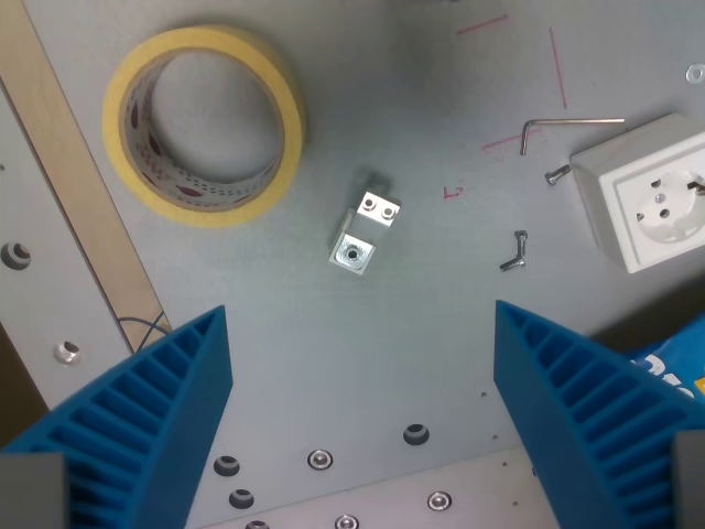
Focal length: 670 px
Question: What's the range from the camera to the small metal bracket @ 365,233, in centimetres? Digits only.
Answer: 40.5

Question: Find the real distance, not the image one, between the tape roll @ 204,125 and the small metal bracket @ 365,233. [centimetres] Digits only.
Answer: 11.6

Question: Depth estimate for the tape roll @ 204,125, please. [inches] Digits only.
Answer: 15.8

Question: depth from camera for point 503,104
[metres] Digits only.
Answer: 0.401

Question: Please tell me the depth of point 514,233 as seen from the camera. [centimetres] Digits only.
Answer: 43.5

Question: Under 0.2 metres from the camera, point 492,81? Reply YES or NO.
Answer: NO

